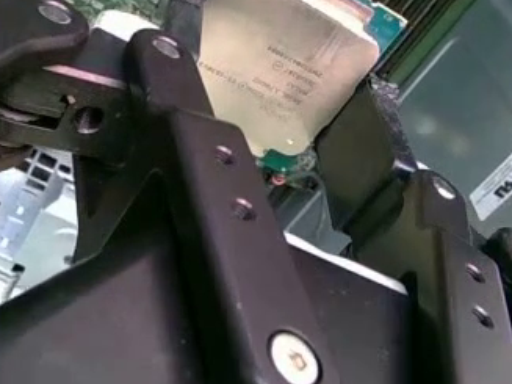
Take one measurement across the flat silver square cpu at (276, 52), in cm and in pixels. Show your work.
True size ≈ 4.2 cm
Edges: (203, 6), (350, 98)
Size in the image = sqrt((350 - 203)^2 + (98 - 6)^2) = 173 px
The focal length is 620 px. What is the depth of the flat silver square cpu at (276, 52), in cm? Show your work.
Distance from the camera = focal length * true size / size in the image = 620 * 4.2 / 173 = 15.1 cm
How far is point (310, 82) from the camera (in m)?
0.148
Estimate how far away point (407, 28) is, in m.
0.324
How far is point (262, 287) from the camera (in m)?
0.067
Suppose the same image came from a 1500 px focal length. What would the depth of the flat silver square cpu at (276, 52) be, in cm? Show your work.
Distance from the camera = focal length * true size / size in the image = 1500 * 4.2 / 173 = 36.4 cm
